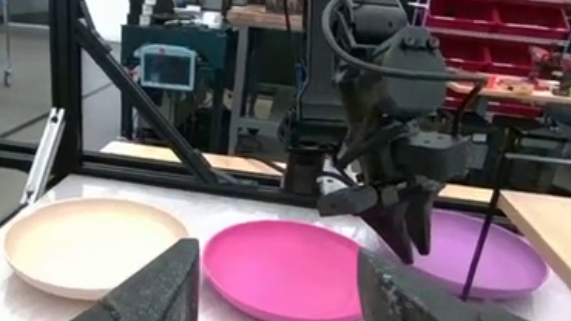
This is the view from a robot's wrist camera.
Relative to the TCP, is the magenta plate near (x=286, y=270) off to the right? Write 1 for yes and 0 for no.

1

Forward distance along the gripper's pointing direction, fingertips to the magenta plate near (x=286, y=270)?

0.374 m more.

Quick one: in the hand's frame, is the magenta plate near (x=286, y=270) up or down from the tool line, and how far?

Go 0.235 m down.

